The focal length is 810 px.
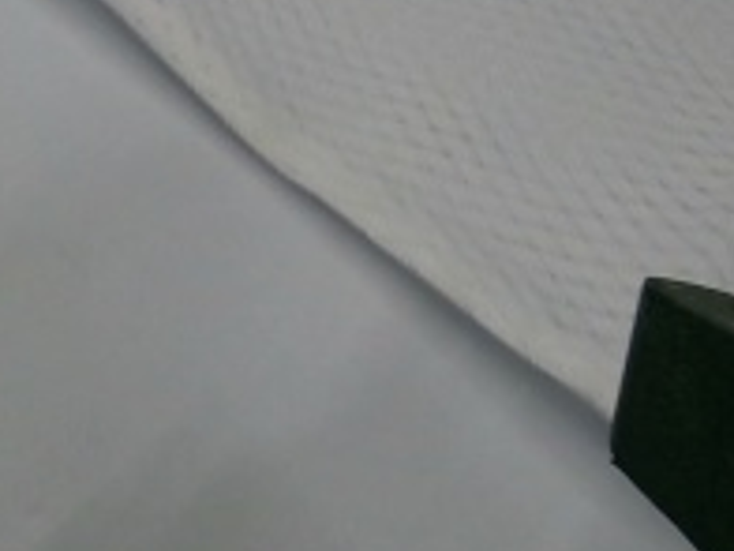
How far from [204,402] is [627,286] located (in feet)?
0.287

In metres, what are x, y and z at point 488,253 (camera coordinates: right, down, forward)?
(0.024, -0.004, 0.173)

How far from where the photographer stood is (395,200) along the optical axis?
6.96 inches

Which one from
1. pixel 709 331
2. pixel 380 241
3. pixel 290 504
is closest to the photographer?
pixel 709 331

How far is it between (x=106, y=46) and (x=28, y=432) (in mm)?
101

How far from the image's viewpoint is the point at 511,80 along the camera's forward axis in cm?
20.4

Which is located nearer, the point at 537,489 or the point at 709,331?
the point at 709,331

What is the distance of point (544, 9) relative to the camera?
0.220m

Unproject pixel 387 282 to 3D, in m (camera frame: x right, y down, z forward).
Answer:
(0.004, 0.002, 0.166)

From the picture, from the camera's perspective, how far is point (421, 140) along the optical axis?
7.41 inches

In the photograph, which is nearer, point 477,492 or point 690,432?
point 690,432

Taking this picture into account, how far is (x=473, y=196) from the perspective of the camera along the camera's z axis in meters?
0.181

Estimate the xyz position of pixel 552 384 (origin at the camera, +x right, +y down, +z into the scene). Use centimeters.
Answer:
(3.4, 2.1, 15.9)

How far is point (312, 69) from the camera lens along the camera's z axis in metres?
0.196

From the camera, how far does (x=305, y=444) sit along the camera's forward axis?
143mm

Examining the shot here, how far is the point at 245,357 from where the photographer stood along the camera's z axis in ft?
0.495

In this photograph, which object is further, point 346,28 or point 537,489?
point 346,28

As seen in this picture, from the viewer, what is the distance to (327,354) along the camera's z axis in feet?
0.507

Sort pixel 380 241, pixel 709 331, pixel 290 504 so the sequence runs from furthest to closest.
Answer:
1. pixel 380 241
2. pixel 290 504
3. pixel 709 331

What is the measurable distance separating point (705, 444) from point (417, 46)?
0.136 m

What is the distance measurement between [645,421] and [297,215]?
9.0 centimetres

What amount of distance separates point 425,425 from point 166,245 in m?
0.062

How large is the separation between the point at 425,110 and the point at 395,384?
0.233 feet
